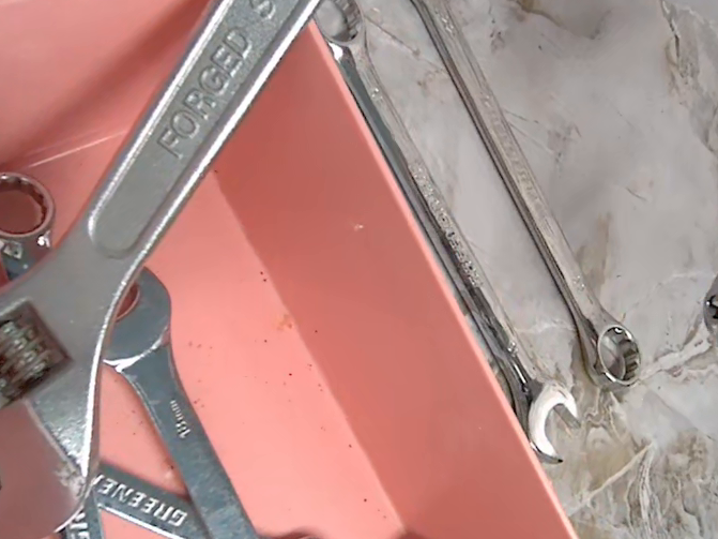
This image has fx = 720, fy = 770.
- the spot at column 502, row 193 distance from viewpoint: 35.9 centimeters
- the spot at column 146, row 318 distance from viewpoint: 24.7 centimeters
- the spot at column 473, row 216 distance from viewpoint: 34.7 centimeters
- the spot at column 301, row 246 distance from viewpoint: 25.8 centimeters
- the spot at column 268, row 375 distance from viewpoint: 27.2 centimeters
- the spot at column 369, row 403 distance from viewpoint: 26.8 centimeters
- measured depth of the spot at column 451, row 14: 36.5 centimeters
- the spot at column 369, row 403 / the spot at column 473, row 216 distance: 11.7 centimeters
